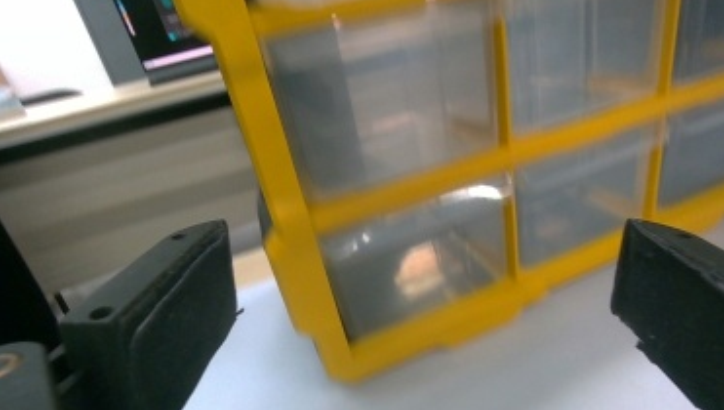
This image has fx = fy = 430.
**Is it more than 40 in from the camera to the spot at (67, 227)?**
yes

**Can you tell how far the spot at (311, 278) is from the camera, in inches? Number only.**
8.6

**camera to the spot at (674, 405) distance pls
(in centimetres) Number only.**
20.7

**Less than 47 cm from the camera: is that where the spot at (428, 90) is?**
yes

